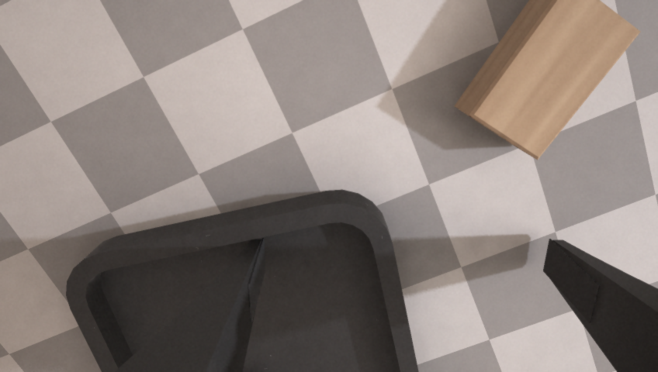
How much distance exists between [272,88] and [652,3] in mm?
124

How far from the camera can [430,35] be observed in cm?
14.2

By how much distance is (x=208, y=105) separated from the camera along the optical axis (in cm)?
14.9

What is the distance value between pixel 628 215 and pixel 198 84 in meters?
0.16

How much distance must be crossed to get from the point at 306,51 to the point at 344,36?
0.043 ft

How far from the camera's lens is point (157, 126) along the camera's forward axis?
0.15 meters

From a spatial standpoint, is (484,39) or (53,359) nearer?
(484,39)

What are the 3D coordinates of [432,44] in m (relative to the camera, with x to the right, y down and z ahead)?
(0.034, -0.046, 0.143)

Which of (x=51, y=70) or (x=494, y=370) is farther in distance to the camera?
(x=494, y=370)

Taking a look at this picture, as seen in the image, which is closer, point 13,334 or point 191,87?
point 191,87

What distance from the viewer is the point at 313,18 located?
5.51 inches

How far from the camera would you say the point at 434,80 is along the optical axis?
0.15 meters

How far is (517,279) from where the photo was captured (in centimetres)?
17.2

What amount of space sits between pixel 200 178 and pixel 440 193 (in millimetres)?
87

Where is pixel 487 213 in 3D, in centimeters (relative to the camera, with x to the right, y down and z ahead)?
(5.9, 1.0, 16.2)

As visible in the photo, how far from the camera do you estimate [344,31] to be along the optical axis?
0.464ft

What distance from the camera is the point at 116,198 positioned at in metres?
0.16
